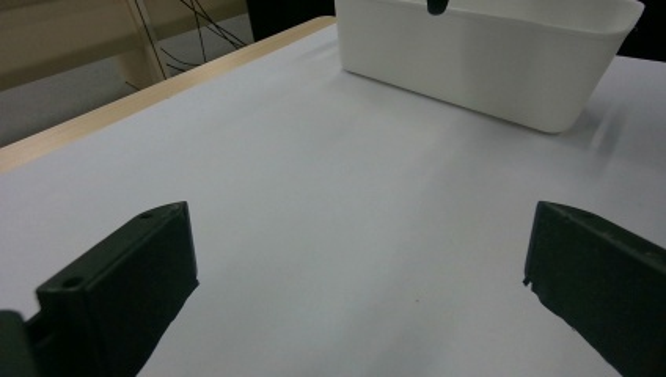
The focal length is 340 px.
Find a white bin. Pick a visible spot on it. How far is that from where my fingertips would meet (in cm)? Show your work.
Where the fingertips would meet: pixel (361, 211), depth ≈ 11.4 cm
White bin: pixel (509, 58), depth ≈ 29.9 cm
Forward = object depth − fingertip depth = 29.9 − 11.4 = 18.5 cm
Right of the fingertips ≈ 14.6 cm
Down from the fingertips ≈ -12.2 cm
Straight-line distance = √(forward² + right² + down²) = √(18.5² + 14.6² + (-12.2)²) = 26.5 cm
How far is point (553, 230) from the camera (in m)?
0.08
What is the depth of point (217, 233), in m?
0.25
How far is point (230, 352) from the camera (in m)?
0.18
